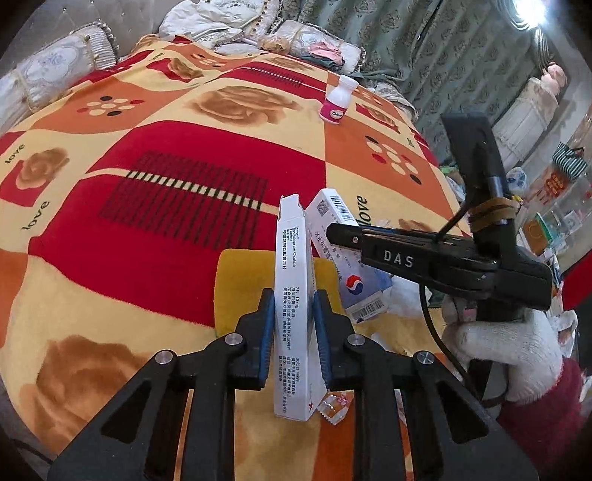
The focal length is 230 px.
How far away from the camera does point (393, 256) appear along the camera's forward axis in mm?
115

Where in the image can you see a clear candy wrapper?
(334,406)

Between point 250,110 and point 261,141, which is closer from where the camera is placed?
point 261,141

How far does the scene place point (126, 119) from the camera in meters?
0.296

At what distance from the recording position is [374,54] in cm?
125.5

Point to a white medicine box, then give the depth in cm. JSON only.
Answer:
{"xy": [293, 308], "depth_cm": 10.4}

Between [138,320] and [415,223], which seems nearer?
[138,320]

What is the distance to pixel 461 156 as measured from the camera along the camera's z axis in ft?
0.297

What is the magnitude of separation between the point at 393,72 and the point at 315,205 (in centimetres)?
187.4

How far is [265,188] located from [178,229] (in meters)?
0.109

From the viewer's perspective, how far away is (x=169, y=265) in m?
0.166

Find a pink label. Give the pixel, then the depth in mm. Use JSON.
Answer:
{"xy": [333, 112], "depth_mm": 412}

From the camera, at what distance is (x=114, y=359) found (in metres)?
0.108

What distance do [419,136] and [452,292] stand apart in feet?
2.732

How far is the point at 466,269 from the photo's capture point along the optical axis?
86 millimetres

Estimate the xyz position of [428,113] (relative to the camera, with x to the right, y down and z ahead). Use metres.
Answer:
(1.255, -1.204, 1.665)

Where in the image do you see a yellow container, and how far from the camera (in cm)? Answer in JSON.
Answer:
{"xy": [241, 293], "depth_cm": 15.2}

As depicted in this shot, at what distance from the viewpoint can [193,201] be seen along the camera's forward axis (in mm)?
208

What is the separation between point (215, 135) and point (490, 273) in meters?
0.324

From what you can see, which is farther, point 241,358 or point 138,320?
point 138,320

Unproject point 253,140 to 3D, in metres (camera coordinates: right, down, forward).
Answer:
(-0.059, -0.141, 0.298)
